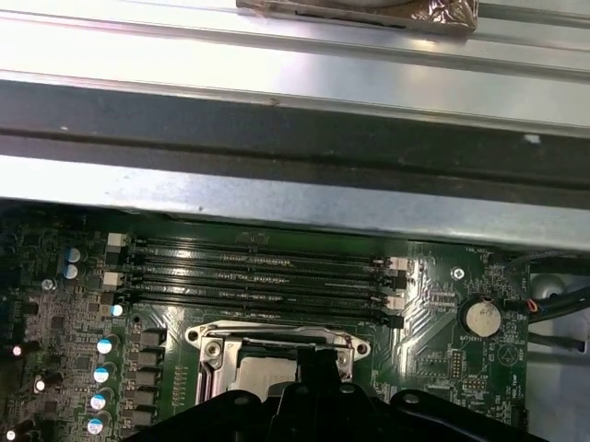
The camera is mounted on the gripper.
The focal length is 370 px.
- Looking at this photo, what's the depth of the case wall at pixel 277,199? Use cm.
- 5.9cm or so.
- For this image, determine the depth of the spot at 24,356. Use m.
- It's roughly 0.195m from the lens.
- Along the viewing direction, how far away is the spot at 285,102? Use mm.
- I'd say 243mm.
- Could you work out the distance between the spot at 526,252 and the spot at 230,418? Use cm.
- Around 18.7cm.
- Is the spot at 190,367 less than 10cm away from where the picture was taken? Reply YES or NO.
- NO
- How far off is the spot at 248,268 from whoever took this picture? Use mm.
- Maybe 203mm.
